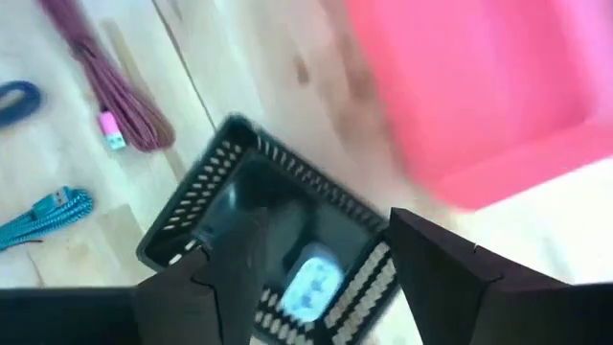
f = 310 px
(1) Is the pink bin seen at (492, 68)'s pixel x-coordinate greater than half the image width?
(A) no
(B) yes
Solution: B
(2) Hit the pink bin seen at (492, 68) from its right side, as seen in the image: would it move toward the picture's middle?
(A) no
(B) yes
Solution: B
